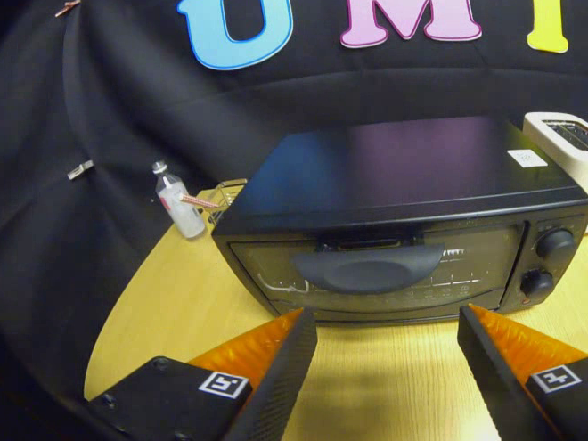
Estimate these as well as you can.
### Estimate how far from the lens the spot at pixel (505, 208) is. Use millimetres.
161 millimeters

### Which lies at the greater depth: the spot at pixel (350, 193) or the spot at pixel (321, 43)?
The spot at pixel (321, 43)

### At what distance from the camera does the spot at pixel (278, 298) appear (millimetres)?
285 millimeters

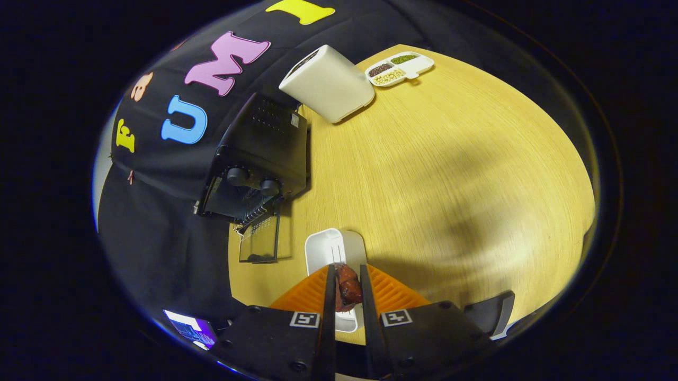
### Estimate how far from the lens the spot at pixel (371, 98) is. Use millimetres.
292 millimeters

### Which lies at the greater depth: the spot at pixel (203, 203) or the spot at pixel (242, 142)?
The spot at pixel (203, 203)

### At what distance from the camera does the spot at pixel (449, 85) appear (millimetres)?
193 millimeters

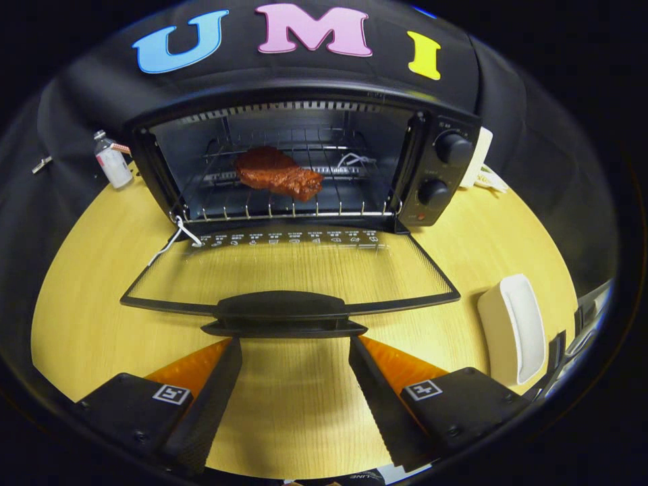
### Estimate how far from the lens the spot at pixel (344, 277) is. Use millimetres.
224 millimeters

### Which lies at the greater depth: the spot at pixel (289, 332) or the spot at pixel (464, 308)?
The spot at pixel (464, 308)

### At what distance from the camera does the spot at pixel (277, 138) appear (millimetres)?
346 millimeters

